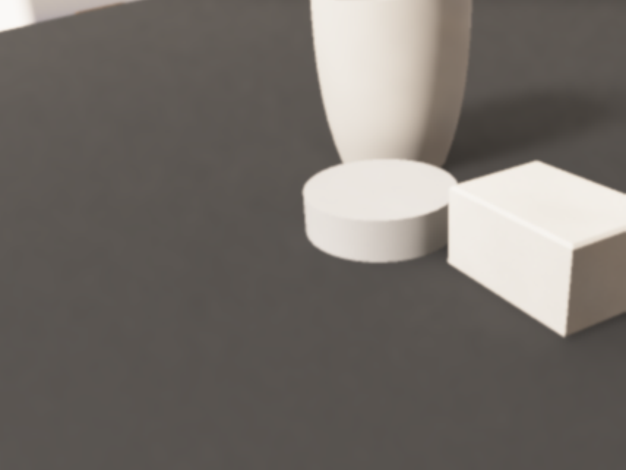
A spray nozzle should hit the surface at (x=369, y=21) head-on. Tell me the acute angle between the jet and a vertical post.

~90 degrees.

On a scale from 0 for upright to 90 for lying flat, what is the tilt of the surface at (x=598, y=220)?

~90 degrees.

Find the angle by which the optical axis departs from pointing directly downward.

~63 degrees.

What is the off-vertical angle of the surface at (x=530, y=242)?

~0 degrees.

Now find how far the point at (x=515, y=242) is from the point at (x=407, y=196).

~5.7 centimeters.

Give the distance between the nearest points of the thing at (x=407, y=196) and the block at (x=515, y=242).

~1.0 centimeters.

